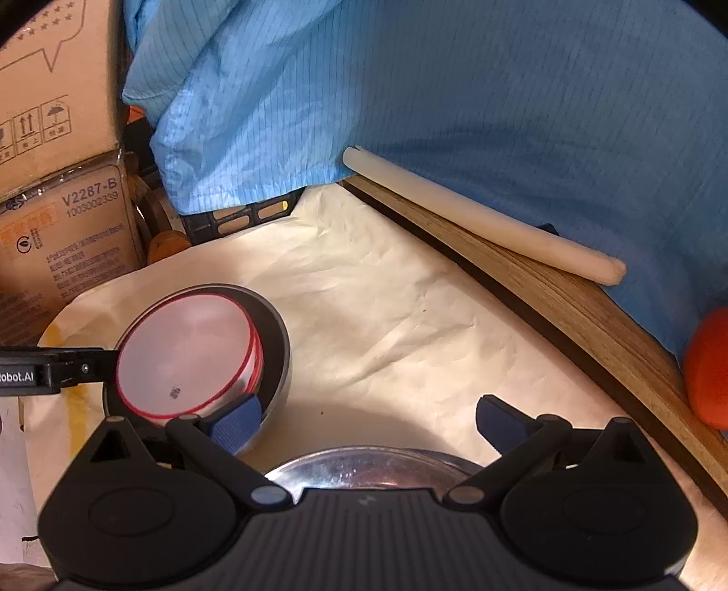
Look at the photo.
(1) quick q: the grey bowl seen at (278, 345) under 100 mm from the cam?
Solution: No
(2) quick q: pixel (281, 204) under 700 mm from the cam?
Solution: Yes
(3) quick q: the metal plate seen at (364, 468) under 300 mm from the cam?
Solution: Yes
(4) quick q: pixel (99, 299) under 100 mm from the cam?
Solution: No
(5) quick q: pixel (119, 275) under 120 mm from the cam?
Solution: No
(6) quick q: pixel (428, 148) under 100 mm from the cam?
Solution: No
